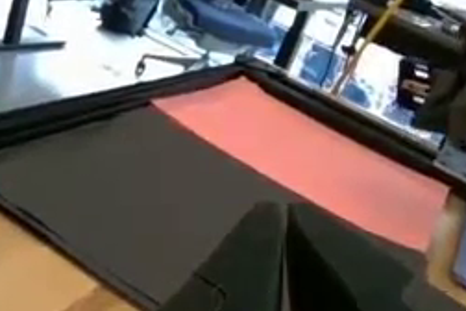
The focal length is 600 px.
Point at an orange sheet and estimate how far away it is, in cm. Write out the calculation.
Location: (307, 158)
Endpoints: (191, 95), (433, 223)
Apparent size = sqrt((433 - 191)^2 + (223 - 95)^2) = 274 px
True size: about 29.9 cm
Distance = focal length * true size / apparent size = 600 * 29.9 / 274 = 65.5 cm
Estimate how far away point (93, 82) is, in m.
3.200
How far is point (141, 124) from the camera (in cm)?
56.9
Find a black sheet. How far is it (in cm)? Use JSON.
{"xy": [132, 195], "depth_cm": 45.2}
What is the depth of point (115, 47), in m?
3.735
